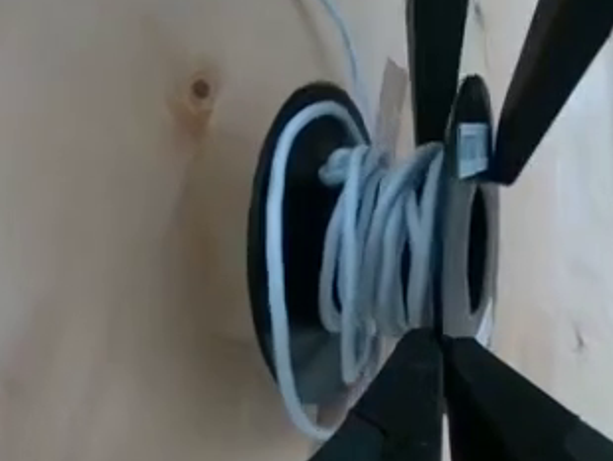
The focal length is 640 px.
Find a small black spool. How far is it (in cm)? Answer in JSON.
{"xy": [325, 137], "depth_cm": 12.5}
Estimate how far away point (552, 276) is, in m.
0.23
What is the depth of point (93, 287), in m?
0.12
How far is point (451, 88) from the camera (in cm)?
12.1
